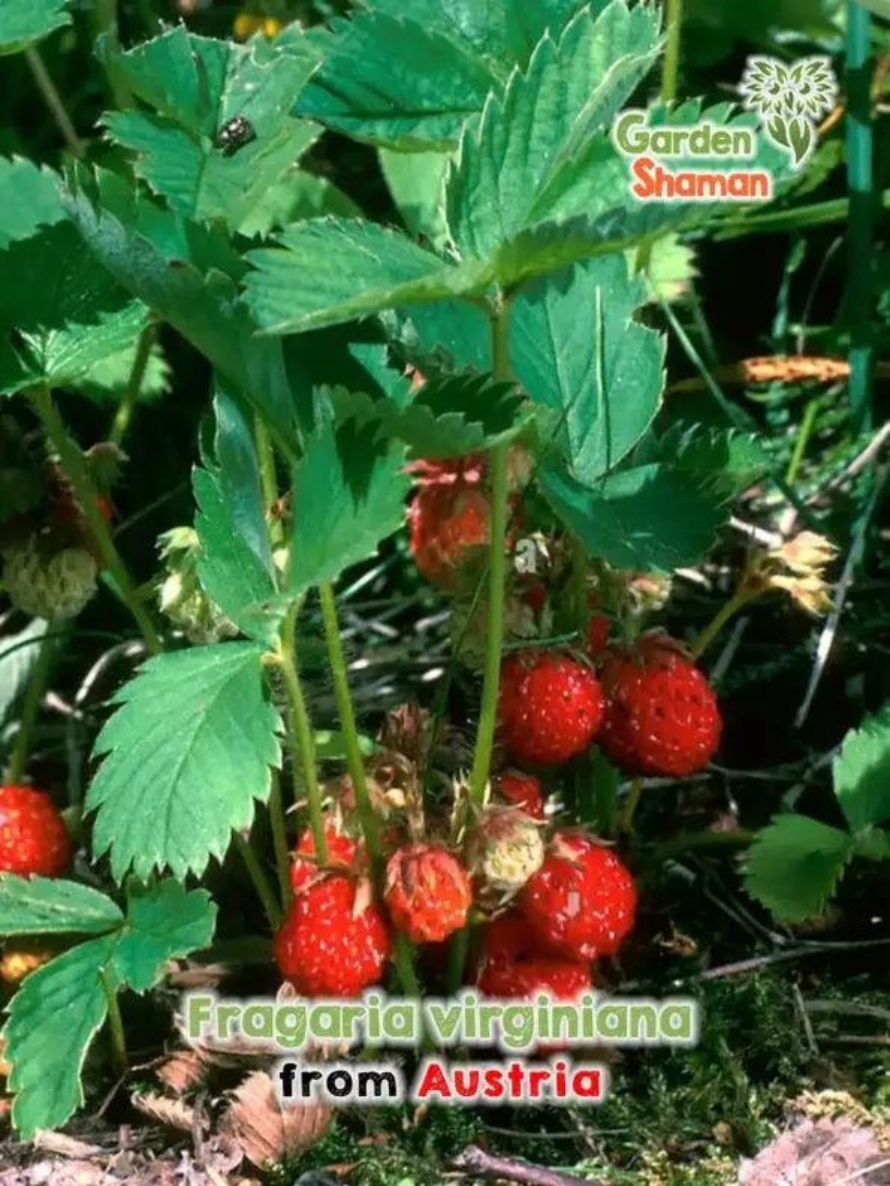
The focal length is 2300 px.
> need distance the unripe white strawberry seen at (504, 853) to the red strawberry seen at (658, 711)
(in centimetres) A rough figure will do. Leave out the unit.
3
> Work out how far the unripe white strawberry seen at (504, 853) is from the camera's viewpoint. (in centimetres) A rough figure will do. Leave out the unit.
26
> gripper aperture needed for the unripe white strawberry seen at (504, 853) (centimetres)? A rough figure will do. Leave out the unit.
1
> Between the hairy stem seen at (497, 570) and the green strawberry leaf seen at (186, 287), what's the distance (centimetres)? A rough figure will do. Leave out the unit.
5
